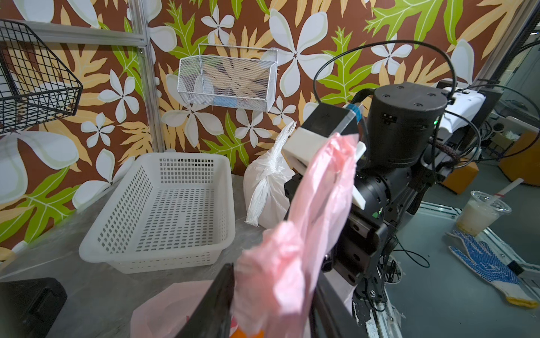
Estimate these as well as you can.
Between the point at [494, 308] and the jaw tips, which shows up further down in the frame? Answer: The point at [494, 308]
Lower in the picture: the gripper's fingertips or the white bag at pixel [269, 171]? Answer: The gripper's fingertips
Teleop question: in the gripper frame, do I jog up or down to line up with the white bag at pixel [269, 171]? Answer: Down
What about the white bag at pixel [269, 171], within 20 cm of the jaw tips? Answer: No
